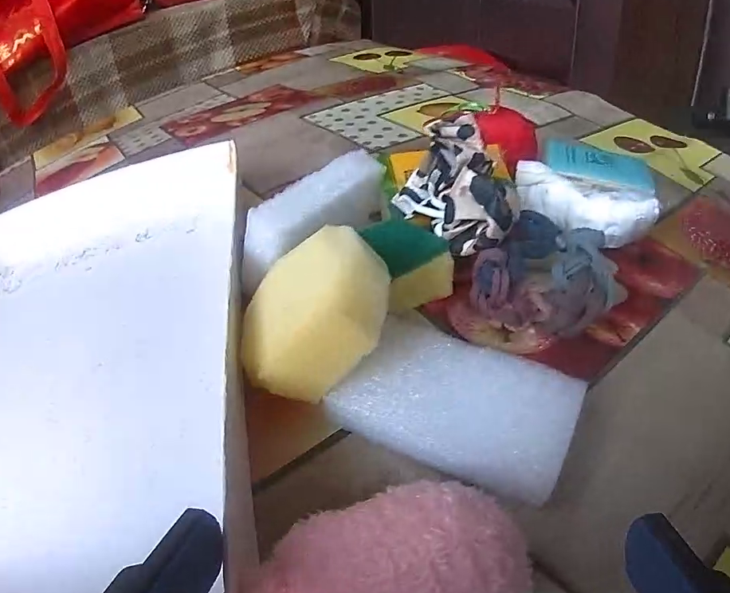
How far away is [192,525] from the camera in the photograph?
9.4 cm

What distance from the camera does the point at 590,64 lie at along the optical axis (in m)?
0.720

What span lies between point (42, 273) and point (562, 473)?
13.76 inches

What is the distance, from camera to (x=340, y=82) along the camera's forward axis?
1.857ft

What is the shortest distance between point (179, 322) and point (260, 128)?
28.6 cm

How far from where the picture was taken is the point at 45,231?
0.322 m

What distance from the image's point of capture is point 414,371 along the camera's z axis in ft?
0.593

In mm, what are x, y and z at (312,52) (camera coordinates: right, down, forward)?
(-92, -393, 716)

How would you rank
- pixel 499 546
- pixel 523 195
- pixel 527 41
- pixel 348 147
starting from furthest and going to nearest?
1. pixel 527 41
2. pixel 348 147
3. pixel 523 195
4. pixel 499 546

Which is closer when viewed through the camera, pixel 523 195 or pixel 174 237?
pixel 523 195

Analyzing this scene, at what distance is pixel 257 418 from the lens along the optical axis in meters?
0.193

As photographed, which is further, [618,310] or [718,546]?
[618,310]

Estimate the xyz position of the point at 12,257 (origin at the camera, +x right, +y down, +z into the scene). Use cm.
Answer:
(-28.4, -4.6, 32.1)

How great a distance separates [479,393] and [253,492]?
3.58 inches

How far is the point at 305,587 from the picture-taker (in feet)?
0.342

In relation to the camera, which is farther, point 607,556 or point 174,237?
point 174,237

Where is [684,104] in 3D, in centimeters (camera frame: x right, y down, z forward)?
(39.7, -27.3, 50.8)

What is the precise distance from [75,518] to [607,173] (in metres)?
0.345

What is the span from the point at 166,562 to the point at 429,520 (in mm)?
65

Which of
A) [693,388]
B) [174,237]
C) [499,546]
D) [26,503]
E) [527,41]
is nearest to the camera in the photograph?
[499,546]

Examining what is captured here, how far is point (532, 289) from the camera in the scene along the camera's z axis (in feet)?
0.666

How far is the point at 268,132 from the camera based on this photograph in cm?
45.0

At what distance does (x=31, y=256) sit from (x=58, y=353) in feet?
0.475
